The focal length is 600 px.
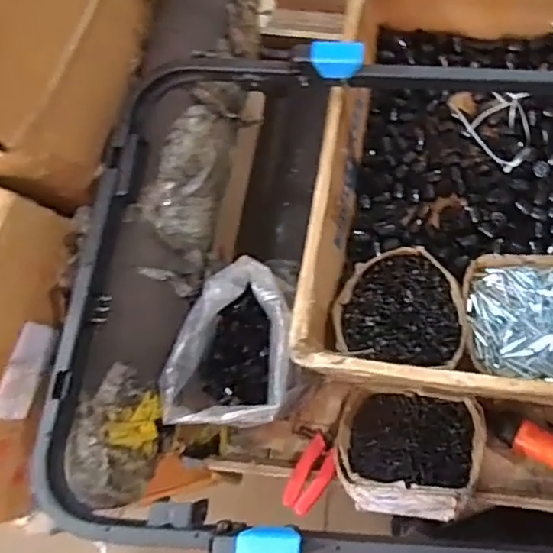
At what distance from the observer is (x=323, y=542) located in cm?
56.2

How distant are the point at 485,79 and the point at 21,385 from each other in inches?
25.64

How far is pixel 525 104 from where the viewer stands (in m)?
0.766

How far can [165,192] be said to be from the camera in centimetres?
72.1

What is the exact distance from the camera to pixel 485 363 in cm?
67.7

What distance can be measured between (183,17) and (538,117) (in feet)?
1.599

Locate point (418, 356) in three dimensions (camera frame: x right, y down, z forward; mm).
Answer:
(175, 93, 709)

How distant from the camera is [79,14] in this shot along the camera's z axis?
682 millimetres

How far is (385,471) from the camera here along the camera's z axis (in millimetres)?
738

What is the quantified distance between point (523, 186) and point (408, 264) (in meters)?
0.192

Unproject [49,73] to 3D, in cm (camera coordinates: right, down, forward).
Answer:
(-21.8, -21.2, 67.0)

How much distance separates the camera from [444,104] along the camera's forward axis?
812 millimetres

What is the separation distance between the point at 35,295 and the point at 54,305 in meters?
0.026

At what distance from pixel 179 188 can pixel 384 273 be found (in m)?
0.261

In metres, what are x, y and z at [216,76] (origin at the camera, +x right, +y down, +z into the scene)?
(-0.061, -0.234, 0.707)

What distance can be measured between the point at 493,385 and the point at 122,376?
381 millimetres

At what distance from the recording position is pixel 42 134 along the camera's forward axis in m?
0.679

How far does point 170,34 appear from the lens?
0.783 meters
